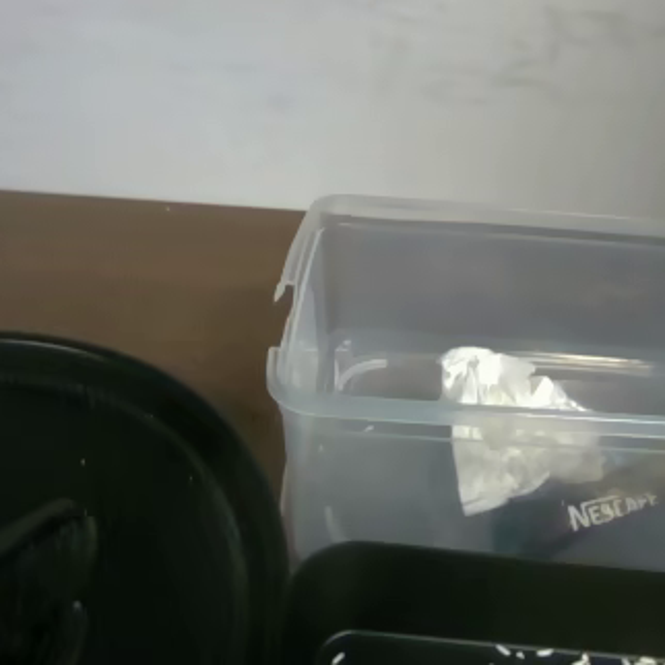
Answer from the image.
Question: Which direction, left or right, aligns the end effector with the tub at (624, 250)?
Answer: right

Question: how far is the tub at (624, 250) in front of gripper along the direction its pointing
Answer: 300 millimeters

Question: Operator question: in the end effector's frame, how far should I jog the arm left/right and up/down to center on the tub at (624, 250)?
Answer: 124 millimeters to the right and 71 millimeters down

